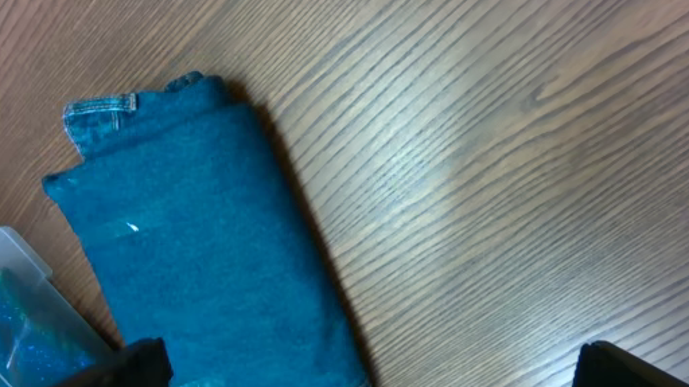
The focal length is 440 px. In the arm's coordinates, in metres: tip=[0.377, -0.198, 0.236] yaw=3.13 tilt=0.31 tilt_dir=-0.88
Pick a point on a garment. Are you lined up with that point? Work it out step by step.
Garment: at (174, 198)
Spot straight below the gripper: (439, 189)
Error right in the image ≈ -0.183 m
Error up in the image ≈ -0.003 m
Image right, in the arm's axes = (cos(yaw), sin(yaw)) = (cos(3.13), sin(3.13)) = (-1.000, 0.012)
Image up, in the arm's axes = (-sin(yaw), cos(yaw)) = (-0.012, -1.000)
Move = error right × image right + error up × image up = -0.183 × (-1.000, 0.012) + (-0.003) × (-0.012, -1.000) = (0.183, 0.001) m
Target = tip + move = (0.377, -0.198) + (0.183, 0.001) = (0.560, -0.197) m
Distance to move = √(0.183² + 0.001²) = 0.183 m
Lined up (within 0.02 m)? 0.183 ≥ 0.02, so no
